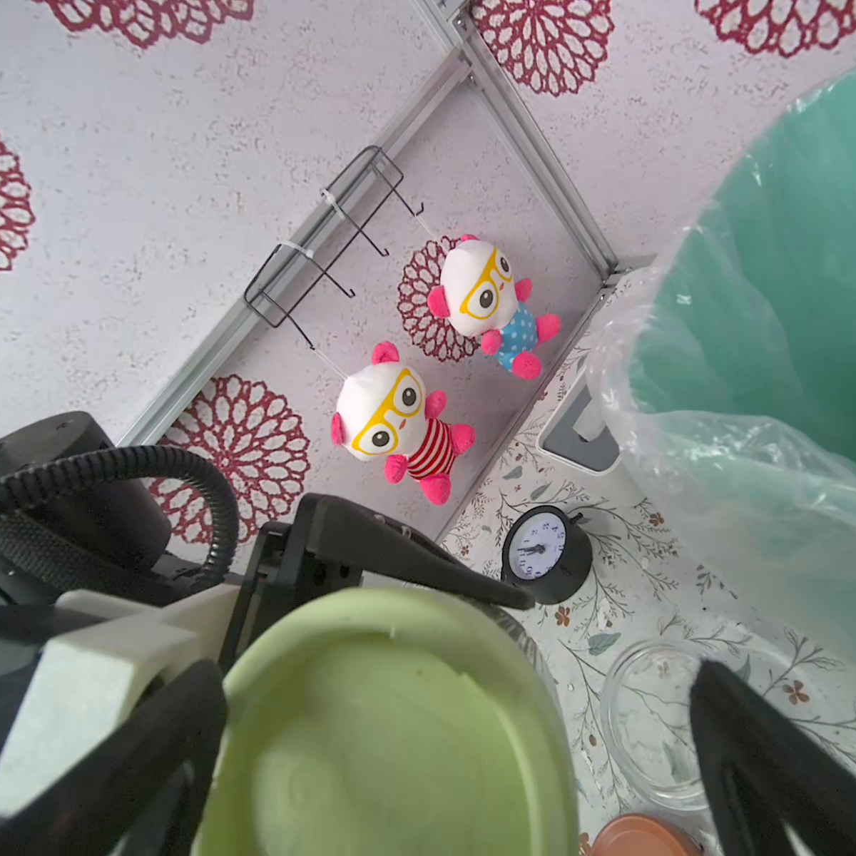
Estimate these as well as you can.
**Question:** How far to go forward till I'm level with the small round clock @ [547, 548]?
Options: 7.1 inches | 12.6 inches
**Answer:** 12.6 inches

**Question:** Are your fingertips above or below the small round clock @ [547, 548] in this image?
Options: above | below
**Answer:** below

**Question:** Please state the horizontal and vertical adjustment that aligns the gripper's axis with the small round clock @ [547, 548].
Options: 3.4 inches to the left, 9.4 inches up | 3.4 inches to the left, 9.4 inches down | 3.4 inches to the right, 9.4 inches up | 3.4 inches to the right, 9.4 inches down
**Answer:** 3.4 inches to the right, 9.4 inches down

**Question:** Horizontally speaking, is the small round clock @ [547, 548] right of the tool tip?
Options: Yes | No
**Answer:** Yes

